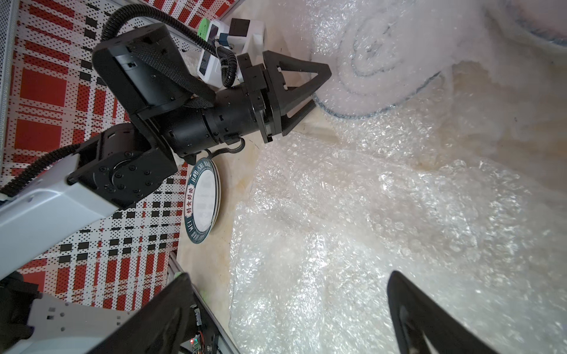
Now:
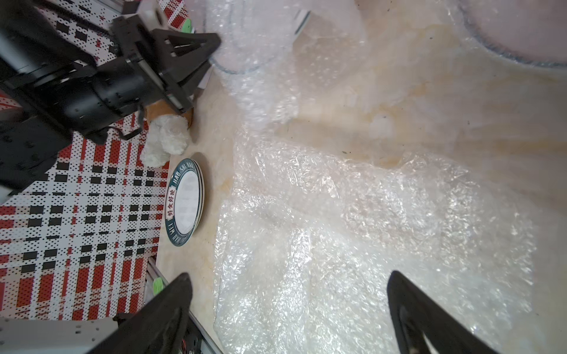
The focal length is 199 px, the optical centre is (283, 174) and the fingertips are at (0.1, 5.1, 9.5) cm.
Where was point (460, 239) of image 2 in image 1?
[505, 254]
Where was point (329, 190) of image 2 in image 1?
[353, 192]
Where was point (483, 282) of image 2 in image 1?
[537, 312]
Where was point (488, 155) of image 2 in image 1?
[541, 159]
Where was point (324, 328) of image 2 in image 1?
[341, 339]
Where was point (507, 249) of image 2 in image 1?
[564, 267]
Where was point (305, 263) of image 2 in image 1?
[320, 268]
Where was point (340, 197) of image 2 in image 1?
[364, 199]
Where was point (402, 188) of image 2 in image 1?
[437, 193]
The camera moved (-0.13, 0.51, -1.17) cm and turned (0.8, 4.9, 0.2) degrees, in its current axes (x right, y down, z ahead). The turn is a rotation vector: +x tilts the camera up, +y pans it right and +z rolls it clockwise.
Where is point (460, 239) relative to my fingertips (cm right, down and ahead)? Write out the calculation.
Match in image 1: (505, 254)
Lens distortion: small
With the camera's turn undone = (505, 254) rotated by (-0.8, -4.9, -0.2) degrees = (471, 250)
Shift in x = 471 - 460 = 11 px
Pixels from centre = 471 - 283 = 188 px
Depth = (focal length * move right - pixels from centre * move ahead) / shift = (199 * (-0.13) - 188 * (-1.17)) / 11 = (-25.87 - (-219.96)) / 11 = 194.09 / 11 = 17.6 cm
Right of the camera ≈ 15.7 cm
Down from the camera ≈ 5.4 cm
Offset = (right, down, depth) - fingertips = (15.7, 5.4, 17.6) - (0.1, 5.1, 9.5) = (15.6, 0.3, 8.1) cm
Between the fingers? no
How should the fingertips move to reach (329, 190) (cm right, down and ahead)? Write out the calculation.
Match in image 1: (353, 192)
Lens distortion: small
With the camera's turn undone = (353, 192) rotated by (-0.8, -4.9, -0.2) degrees = (335, 194)
Shift in x = 335 - 329 = 6 px, too small to triangulate
Estimated depth ≈ 25.0 cm
Right of the camera ≈ 5.8 cm
Down from the camera ≈ 1.8 cm
Offset = (right, down, depth) - fingertips = (5.8, 1.8, 25.0) - (0.1, 5.1, 9.5) = (5.7, -3.3, 15.5) cm
Between the fingers? no
